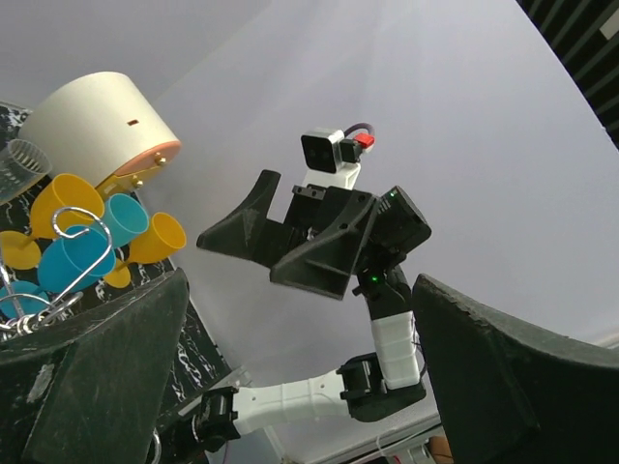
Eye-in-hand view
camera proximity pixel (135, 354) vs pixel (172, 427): pixel (135, 354)
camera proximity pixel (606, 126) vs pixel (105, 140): pixel (105, 140)
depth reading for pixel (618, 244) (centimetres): 69.0
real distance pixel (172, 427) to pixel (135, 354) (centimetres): 67.7
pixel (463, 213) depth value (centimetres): 77.1
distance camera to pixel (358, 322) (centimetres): 86.4
